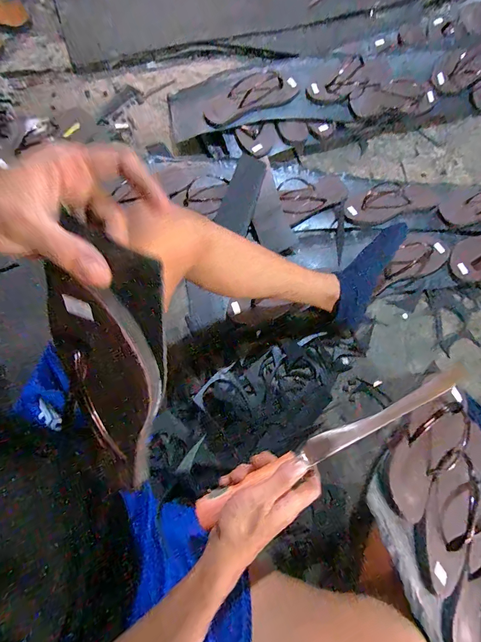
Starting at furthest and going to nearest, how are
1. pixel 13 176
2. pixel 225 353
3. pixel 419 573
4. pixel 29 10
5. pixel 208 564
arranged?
pixel 29 10
pixel 225 353
pixel 419 573
pixel 208 564
pixel 13 176

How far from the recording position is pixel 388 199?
72.9 centimetres

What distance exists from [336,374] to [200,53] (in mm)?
907

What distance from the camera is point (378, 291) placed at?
65.9cm

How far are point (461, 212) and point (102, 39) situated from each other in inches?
52.71

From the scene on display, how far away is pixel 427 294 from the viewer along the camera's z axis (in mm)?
669

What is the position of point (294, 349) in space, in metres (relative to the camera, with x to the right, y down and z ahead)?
(0.105, 0.056, 0.616)

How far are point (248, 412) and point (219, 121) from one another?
2.191ft

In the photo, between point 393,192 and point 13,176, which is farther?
point 393,192

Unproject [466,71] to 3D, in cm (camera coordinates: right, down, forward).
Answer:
(58.1, -64.2, 81.6)

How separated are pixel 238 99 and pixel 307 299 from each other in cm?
52.5

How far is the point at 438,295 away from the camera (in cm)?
66.9

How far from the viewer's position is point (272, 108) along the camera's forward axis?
0.76 meters

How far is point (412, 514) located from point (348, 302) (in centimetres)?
38.5

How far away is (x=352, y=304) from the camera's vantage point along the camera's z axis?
64.4 centimetres

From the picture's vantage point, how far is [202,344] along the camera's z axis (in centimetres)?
61.9

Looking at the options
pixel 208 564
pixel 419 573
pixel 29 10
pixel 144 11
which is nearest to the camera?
pixel 208 564

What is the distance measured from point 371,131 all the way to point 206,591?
0.97 metres

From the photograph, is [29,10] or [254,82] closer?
[254,82]

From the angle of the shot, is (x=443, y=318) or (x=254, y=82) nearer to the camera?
(x=443, y=318)

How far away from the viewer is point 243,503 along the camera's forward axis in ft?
1.02

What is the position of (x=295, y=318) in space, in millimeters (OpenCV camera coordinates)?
(108, -5, 630)

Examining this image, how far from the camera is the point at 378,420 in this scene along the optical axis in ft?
1.16
